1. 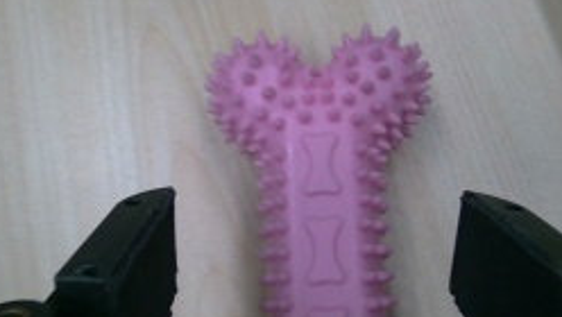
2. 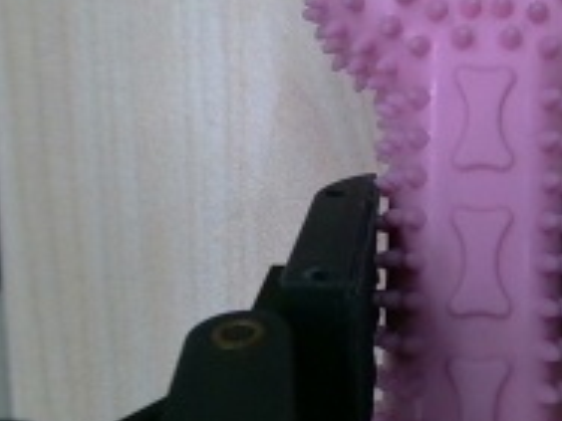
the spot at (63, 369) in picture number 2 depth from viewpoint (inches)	6.0
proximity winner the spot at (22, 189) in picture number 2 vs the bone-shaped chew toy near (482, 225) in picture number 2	bone-shaped chew toy near (482, 225) in picture number 2
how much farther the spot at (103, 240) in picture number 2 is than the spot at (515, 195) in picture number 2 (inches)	3.2
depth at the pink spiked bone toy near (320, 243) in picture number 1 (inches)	4.5
